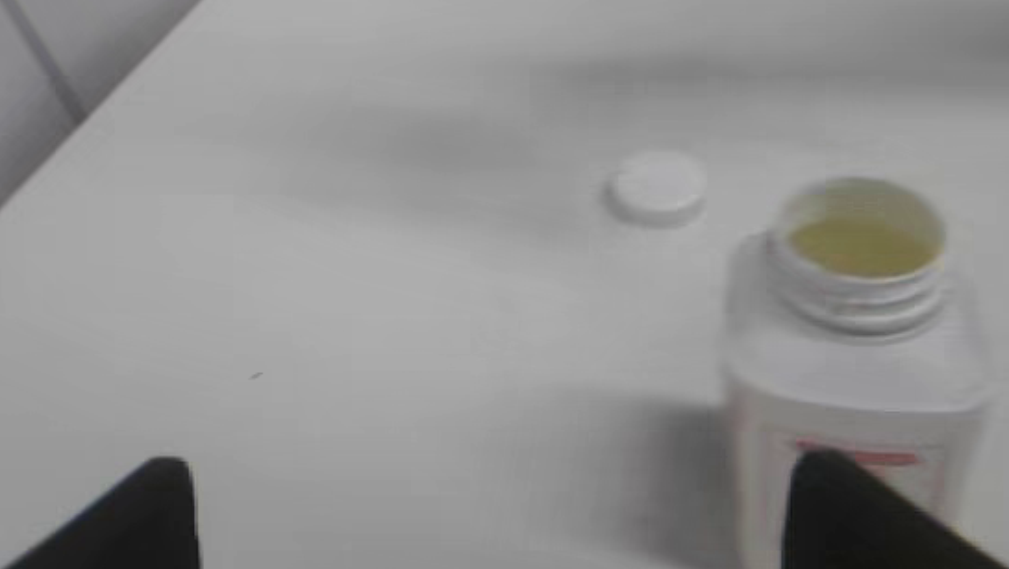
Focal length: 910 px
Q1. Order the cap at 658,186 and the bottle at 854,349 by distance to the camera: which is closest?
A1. the bottle

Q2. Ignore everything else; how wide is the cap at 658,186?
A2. 3.9 centimetres

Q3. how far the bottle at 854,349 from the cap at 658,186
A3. 19.1 centimetres

